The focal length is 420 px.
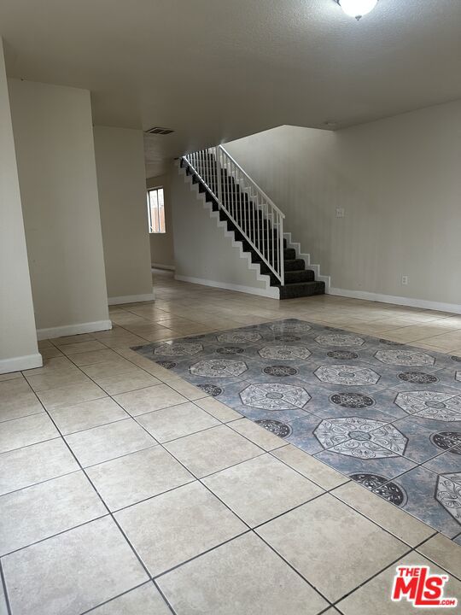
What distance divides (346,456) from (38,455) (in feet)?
4.86

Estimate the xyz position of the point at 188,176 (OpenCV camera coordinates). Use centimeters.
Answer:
(-84, -260, 840)

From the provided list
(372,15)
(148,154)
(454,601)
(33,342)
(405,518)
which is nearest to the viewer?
(454,601)

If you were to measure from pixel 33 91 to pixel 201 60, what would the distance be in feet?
5.57

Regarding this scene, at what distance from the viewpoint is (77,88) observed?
4.22 meters

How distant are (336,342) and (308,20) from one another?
8.48 feet

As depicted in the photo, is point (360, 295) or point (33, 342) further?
point (360, 295)

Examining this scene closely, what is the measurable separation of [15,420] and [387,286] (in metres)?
5.00

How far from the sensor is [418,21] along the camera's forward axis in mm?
3010

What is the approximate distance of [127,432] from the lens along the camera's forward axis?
228 centimetres

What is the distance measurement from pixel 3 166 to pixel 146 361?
1842 mm

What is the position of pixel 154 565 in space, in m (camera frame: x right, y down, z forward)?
(-0.25, 0.83, 1.37)

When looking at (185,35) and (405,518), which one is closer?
(405,518)

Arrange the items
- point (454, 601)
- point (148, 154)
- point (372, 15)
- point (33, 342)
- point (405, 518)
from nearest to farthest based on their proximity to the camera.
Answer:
1. point (454, 601)
2. point (405, 518)
3. point (372, 15)
4. point (33, 342)
5. point (148, 154)

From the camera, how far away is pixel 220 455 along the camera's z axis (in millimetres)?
2021

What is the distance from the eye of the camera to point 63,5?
8.88 feet

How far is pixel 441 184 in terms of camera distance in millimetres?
5148

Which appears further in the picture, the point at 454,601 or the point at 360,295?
the point at 360,295

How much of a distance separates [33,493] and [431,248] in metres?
5.14

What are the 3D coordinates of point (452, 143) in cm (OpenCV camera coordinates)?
(261, -193, 497)

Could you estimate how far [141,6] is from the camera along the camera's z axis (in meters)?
2.73

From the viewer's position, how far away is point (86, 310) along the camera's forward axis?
4555 millimetres

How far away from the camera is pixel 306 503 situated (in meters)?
1.66
